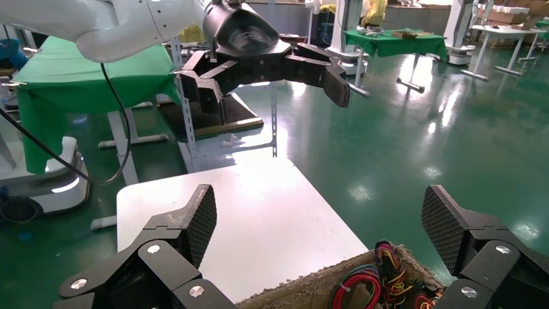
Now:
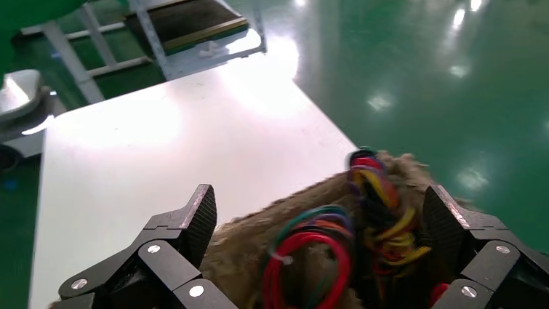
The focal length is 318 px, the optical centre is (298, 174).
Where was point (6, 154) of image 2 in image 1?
[30, 208]
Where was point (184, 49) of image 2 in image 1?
[208, 137]
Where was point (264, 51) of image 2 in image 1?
[274, 147]
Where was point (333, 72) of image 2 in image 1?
[326, 167]
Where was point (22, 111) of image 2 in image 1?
[56, 173]
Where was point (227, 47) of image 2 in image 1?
[244, 140]
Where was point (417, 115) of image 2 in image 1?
[396, 212]
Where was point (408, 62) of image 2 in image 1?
[389, 166]
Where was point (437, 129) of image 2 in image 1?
[413, 225]
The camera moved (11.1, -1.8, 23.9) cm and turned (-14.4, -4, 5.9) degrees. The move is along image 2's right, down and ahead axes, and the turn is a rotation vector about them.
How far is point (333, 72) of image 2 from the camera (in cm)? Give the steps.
In image 1: (326, 167)
Lens distortion: small
Corrected for the turn = (326, 167) rotated by (14.4, 4, -5.9) degrees = (345, 80)
Parallax in x = 345 − 333 = 12 px
Pixels from centre = 345 − 298 = 47 px
Depth = (focal length × move right − pixels from centre × move ahead) ÷ parallax = (318 × 11.1 − 47 × 23.9) ÷ 12 = (3529.8 − 1123.3) ÷ 12 = 2406.5 ÷ 12 = 200.5 cm
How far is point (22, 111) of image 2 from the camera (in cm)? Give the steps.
In image 1: (56, 173)
Lens distortion: small
Corrected for the turn = (56, 173) rotated by (14.4, 4, -5.9) degrees = (82, 117)
Parallax in x = 82 − 22 = 60 px
Pixels from centre = 82 − 298 = -216 px
Depth = (focal length × move right − pixels from centre × move ahead) ÷ parallax = (318 × 11.1 − (-216) × 23.9) ÷ 60 = (3529.8 − (-5162.4)) ÷ 60 = 8692.2 ÷ 60 = 144.9 cm
